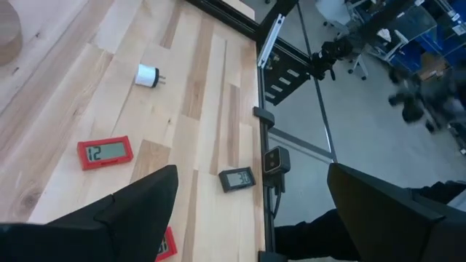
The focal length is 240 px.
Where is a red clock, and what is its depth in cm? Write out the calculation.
Location: (103, 153)
Endpoints: (103, 139), (107, 165)
Span in pixels = √((107 - 103)² + (165 - 139)²) = 26 px
Actual span ≈ 3.7 cm
Distance from the camera = focal length · actual span / span in pixels = 240 · 3.7 / 26 = 34.2 cm
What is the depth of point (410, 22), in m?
3.354
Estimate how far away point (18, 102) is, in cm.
30.2
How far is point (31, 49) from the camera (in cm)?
34.5
